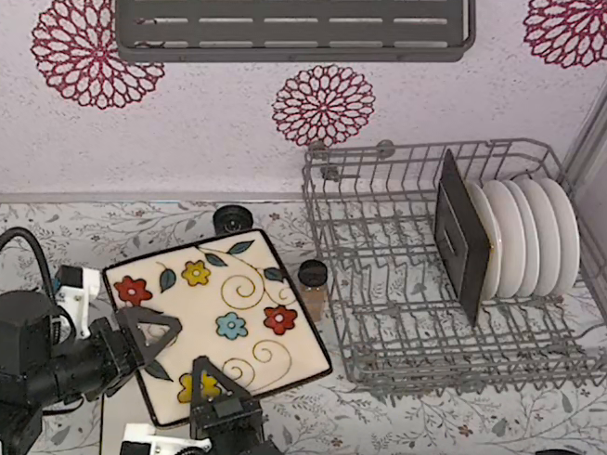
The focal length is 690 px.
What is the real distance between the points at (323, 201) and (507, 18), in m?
0.404
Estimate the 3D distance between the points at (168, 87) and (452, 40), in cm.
43.4
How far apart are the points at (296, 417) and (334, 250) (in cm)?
31.8
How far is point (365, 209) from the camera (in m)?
1.228
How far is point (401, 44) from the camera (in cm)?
96.4
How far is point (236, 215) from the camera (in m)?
1.042
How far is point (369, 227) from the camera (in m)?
1.198
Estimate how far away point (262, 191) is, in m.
1.268
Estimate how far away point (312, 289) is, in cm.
100.6
